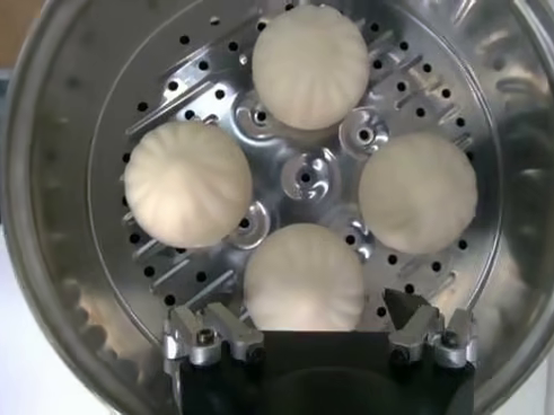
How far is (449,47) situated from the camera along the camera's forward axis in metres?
0.252

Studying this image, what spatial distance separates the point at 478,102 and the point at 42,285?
283mm

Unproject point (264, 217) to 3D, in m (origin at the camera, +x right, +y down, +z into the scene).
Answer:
(-0.008, 0.007, 0.254)

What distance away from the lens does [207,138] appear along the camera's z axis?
0.698 feet

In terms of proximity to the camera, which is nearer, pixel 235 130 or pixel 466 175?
pixel 466 175

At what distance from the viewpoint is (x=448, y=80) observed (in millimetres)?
256

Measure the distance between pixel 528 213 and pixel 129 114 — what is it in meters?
0.265

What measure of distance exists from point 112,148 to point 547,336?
0.273m

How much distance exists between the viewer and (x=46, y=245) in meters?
0.191

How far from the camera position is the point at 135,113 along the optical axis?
0.256 meters

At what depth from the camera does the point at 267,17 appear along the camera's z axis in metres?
0.262

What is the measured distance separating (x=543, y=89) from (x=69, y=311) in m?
0.270

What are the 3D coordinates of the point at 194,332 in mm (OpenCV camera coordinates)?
(-33, 50, 148)

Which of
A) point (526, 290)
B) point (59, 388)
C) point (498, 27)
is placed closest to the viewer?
point (526, 290)

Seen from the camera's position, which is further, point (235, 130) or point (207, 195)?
point (235, 130)

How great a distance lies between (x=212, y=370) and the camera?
136 mm

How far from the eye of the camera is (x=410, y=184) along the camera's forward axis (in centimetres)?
20.5

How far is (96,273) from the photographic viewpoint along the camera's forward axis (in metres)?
0.226

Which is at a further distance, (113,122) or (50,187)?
(113,122)

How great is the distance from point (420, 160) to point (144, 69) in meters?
0.191

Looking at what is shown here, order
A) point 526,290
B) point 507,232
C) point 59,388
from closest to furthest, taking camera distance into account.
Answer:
point 526,290 < point 507,232 < point 59,388

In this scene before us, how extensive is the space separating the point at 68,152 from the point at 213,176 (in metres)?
0.089

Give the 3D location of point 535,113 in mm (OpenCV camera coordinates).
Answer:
(149, -54, 204)
